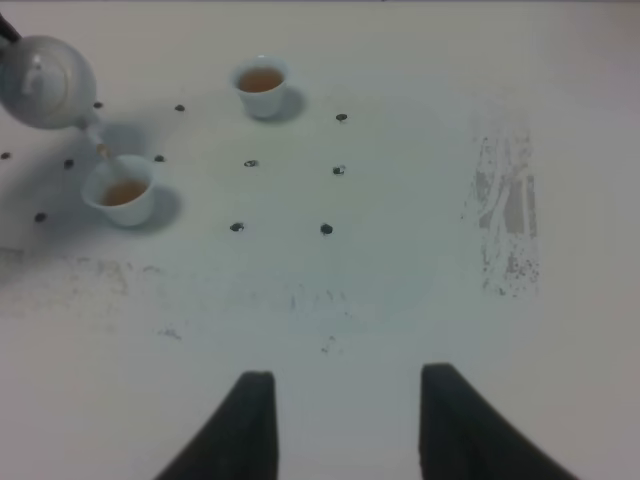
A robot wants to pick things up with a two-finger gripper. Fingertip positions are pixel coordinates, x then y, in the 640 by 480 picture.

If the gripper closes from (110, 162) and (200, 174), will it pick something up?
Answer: No

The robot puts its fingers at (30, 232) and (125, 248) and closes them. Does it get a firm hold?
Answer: No

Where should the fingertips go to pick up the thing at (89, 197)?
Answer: [[82, 225], [175, 186]]

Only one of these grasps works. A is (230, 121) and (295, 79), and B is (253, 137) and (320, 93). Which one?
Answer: A

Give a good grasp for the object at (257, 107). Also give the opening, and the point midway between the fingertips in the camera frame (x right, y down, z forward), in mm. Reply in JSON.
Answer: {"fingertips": [[223, 117], [297, 78]], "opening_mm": 83, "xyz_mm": [-54, -136, 562]}

